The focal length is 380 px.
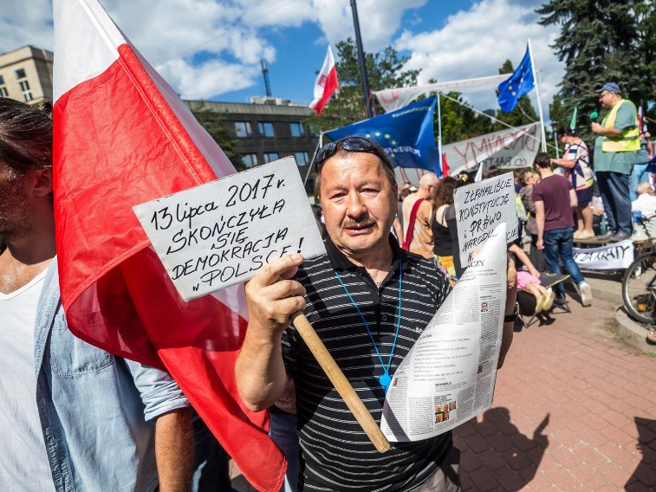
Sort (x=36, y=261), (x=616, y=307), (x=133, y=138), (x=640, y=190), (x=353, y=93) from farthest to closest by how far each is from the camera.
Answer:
(x=353, y=93) → (x=640, y=190) → (x=616, y=307) → (x=36, y=261) → (x=133, y=138)

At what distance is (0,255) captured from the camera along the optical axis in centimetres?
160

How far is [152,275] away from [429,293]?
1065 millimetres

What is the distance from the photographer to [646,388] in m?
3.27

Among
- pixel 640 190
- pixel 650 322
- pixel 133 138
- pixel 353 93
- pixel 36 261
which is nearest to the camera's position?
pixel 133 138

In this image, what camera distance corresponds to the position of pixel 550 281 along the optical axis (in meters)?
4.87

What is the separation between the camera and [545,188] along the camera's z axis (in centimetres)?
530

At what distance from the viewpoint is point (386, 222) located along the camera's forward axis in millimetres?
1512

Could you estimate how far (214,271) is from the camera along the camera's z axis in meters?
1.09

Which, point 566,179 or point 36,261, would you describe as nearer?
point 36,261

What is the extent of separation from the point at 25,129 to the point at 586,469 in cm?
365

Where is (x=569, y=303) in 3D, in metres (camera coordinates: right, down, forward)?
(3.60, 0.86, 5.63)

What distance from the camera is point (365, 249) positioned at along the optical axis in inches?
58.6

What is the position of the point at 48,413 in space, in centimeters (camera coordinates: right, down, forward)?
(-99, 59, 134)

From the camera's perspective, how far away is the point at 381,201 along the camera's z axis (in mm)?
1477

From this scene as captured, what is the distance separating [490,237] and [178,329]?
116cm

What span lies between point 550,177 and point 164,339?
559 cm

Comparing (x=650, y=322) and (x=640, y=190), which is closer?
(x=650, y=322)

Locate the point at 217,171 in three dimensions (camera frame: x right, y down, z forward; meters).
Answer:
(-0.42, -0.28, 1.44)

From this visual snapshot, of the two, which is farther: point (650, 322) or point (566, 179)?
point (566, 179)

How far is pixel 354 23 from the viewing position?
27.5 ft

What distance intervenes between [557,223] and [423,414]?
5.11 meters

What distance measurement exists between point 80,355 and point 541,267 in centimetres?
577
